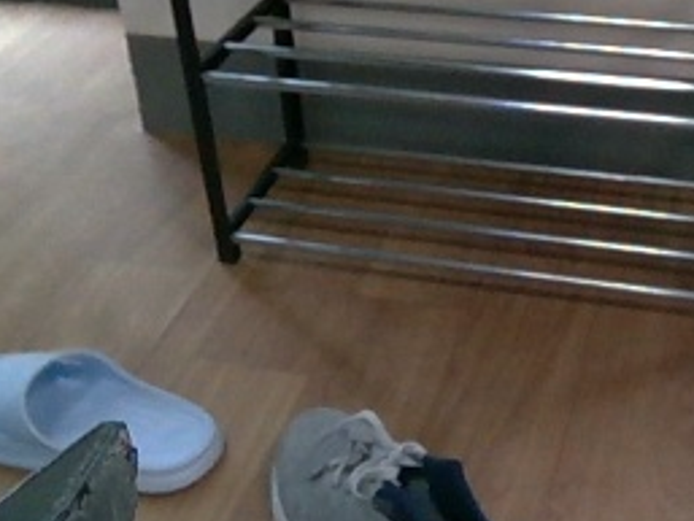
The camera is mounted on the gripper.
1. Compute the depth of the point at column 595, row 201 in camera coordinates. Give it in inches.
approximately 42.5 in
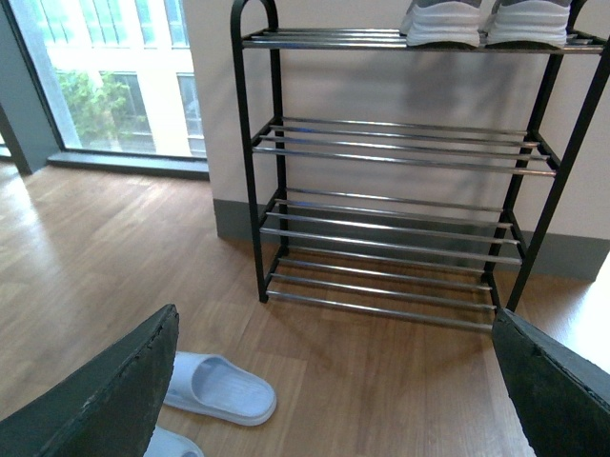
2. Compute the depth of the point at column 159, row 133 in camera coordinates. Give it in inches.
approximately 56.3 in
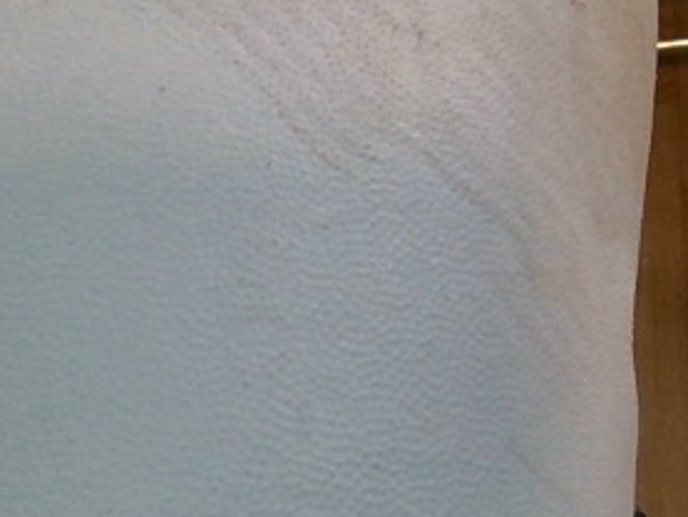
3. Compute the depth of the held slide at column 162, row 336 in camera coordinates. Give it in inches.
approximately 2.6 in
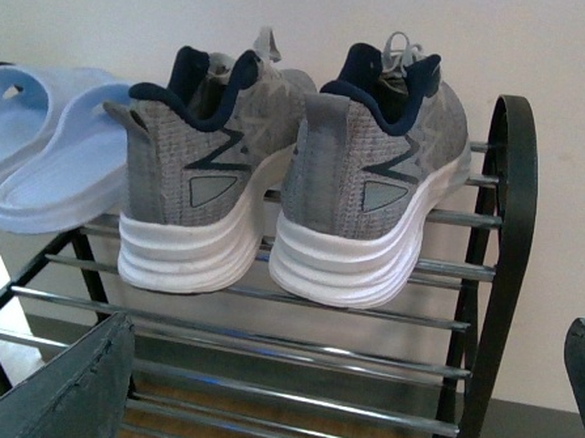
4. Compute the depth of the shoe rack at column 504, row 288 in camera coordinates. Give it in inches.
approximately 11.5 in
